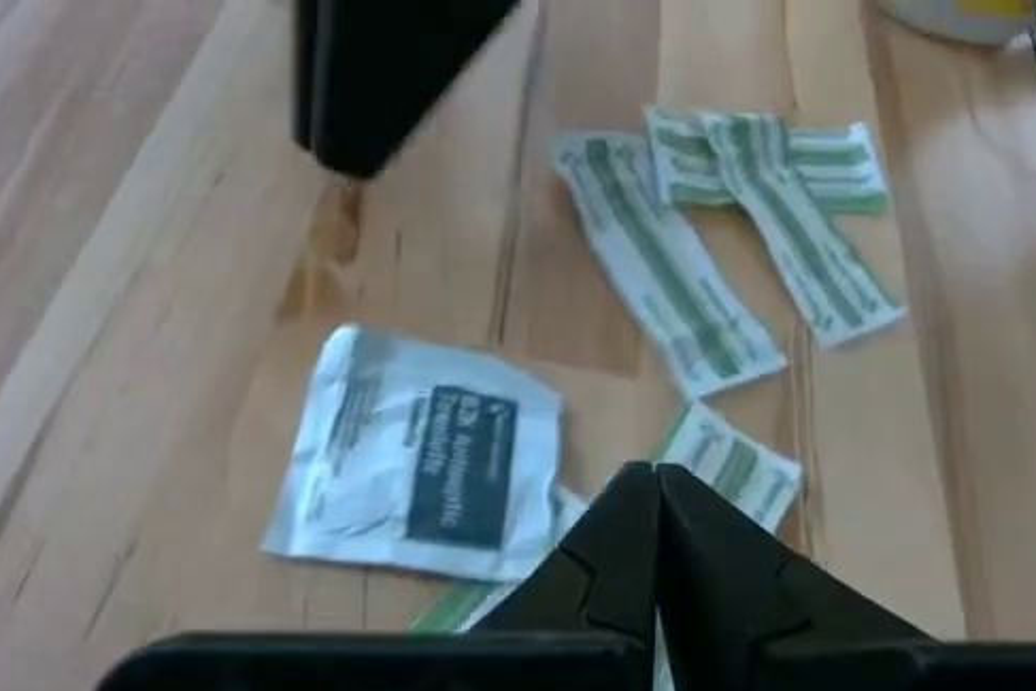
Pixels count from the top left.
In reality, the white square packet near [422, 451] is 0.056 m wide.
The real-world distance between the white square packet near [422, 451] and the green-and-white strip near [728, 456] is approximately 0.074 m.
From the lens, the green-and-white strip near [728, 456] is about 0.172 m away.
